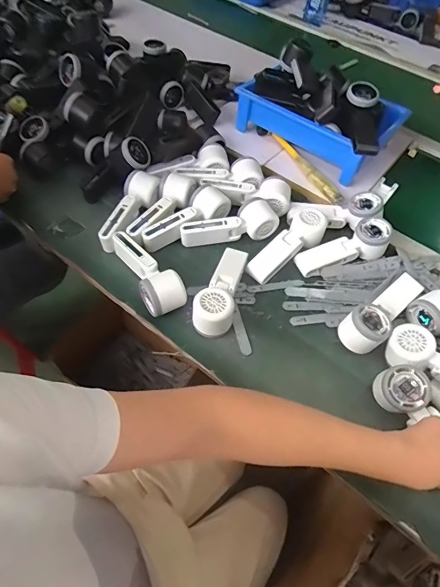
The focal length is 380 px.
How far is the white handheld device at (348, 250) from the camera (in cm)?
64.0
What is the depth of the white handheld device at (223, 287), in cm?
58.5
